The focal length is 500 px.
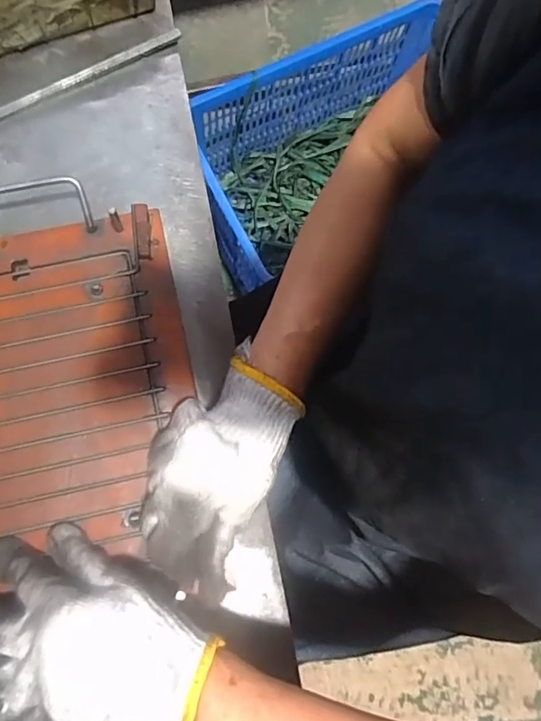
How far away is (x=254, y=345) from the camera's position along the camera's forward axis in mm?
350

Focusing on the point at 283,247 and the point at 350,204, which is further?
the point at 283,247

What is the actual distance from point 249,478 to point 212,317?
0.486 feet

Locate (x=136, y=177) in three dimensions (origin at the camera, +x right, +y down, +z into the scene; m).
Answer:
(-0.123, -0.167, 0.427)

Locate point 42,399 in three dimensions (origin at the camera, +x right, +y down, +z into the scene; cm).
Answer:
(-18.0, 2.9, 37.5)

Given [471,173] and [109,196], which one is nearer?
[471,173]

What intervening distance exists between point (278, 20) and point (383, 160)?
1.190 metres

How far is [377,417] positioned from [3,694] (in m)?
0.282

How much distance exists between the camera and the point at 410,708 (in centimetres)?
104.7

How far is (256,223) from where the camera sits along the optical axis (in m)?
1.113

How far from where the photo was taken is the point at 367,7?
1.264 metres

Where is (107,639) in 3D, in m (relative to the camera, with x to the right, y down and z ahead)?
(-0.096, 0.160, 0.294)

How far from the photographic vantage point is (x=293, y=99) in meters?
1.051

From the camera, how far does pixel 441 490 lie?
283mm

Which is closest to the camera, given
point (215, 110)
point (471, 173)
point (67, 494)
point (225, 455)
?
point (471, 173)

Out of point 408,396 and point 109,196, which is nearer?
point 408,396

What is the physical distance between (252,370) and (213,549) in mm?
117

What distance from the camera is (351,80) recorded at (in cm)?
108.1

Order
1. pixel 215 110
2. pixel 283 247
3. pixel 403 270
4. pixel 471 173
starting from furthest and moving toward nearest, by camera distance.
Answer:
pixel 283 247 → pixel 215 110 → pixel 403 270 → pixel 471 173

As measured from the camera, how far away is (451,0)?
265mm

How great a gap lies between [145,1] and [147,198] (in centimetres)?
19.8

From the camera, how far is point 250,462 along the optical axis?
0.326 meters

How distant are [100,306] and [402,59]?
1.009 meters
